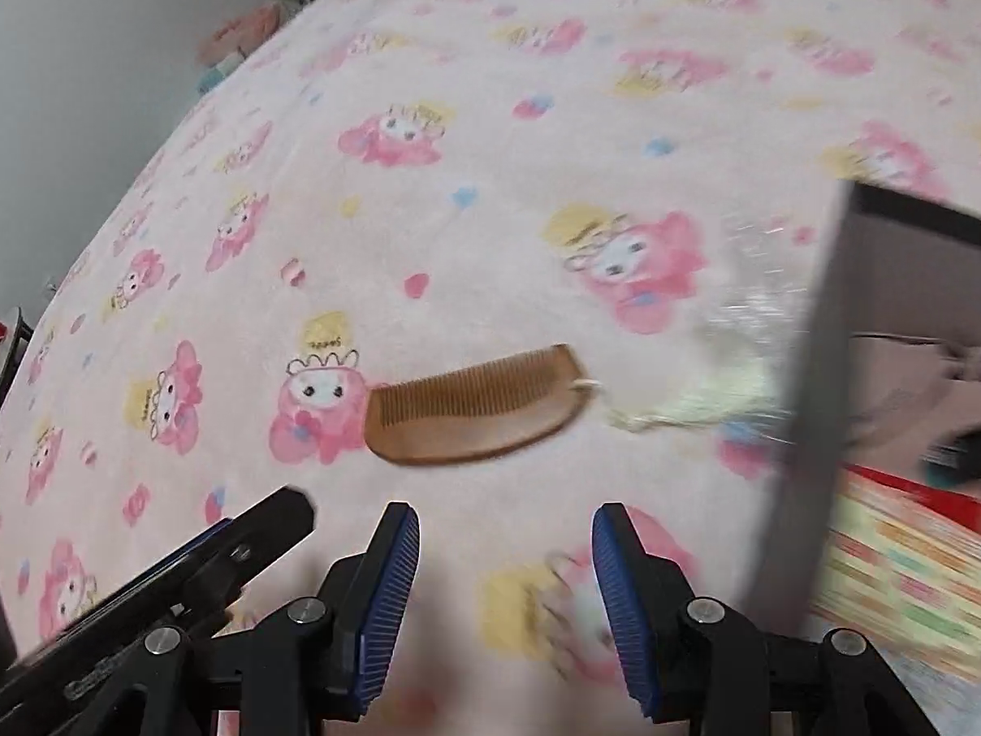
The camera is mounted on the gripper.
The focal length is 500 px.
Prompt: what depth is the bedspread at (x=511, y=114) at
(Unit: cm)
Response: 36.1

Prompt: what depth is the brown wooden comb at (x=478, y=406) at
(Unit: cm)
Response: 25.8

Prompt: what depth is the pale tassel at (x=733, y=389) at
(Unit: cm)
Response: 21.9

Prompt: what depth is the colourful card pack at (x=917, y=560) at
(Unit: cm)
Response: 13.0

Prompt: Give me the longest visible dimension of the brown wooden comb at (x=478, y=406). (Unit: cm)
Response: 12.7

